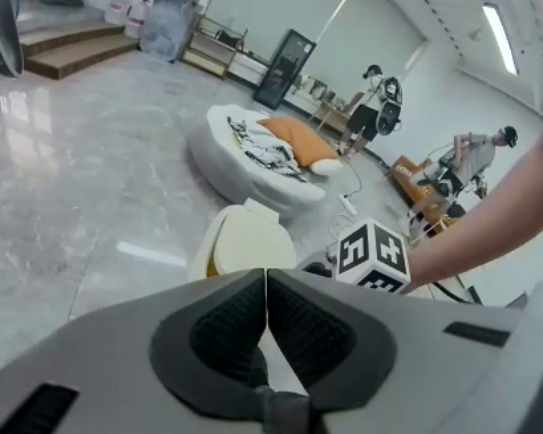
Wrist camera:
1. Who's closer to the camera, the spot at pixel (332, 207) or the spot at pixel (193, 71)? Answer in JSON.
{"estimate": "spot at pixel (332, 207)"}
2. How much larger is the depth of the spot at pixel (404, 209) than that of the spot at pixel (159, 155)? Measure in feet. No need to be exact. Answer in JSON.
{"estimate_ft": 6}
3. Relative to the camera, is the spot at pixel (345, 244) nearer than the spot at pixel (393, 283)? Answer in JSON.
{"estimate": false}
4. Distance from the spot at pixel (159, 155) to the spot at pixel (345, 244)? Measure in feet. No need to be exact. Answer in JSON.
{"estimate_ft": 4}
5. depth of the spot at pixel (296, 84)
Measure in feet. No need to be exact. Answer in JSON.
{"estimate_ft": 9}
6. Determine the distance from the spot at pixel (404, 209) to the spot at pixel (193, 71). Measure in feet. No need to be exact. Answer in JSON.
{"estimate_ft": 12}
